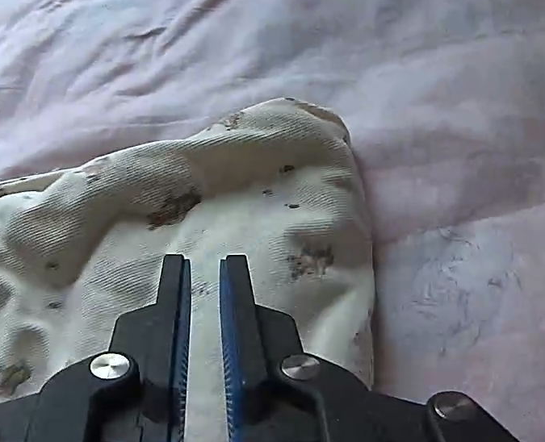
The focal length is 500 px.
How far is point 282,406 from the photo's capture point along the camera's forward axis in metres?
0.079

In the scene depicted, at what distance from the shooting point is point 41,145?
0.306 meters

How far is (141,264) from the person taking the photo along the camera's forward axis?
19.8cm

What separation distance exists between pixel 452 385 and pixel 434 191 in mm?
98

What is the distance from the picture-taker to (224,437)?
0.147 metres

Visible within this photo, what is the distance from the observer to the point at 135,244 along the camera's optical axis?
0.203 metres

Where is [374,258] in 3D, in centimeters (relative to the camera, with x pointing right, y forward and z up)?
(4.7, 22.9, -1.8)

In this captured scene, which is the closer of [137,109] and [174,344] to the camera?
[174,344]

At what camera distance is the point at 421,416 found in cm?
7.6

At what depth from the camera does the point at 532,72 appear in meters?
0.270

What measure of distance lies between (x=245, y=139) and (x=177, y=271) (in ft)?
0.352

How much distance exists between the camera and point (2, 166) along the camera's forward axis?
0.303m

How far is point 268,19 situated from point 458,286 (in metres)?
0.234

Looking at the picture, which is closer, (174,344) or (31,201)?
(174,344)

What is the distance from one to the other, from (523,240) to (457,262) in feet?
0.116

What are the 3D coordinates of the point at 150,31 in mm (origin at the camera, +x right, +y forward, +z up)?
(-94, 361, 147)

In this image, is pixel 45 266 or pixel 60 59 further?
pixel 60 59

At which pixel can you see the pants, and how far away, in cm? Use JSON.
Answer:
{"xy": [43, 243], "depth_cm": 20.1}
